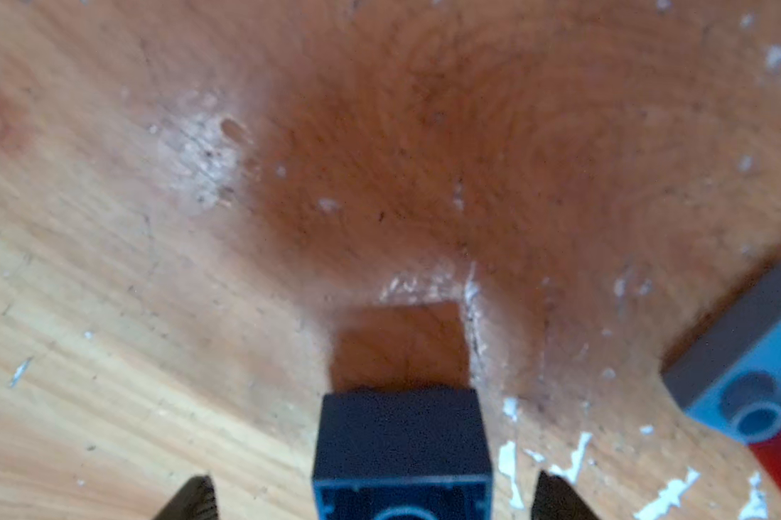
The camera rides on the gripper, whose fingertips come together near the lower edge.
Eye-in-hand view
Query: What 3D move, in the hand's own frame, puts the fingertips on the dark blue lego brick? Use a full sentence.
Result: The TCP reaches the dark blue lego brick after a tool-frame translation of 0.6 cm right, 1.5 cm up and 0.3 cm back.
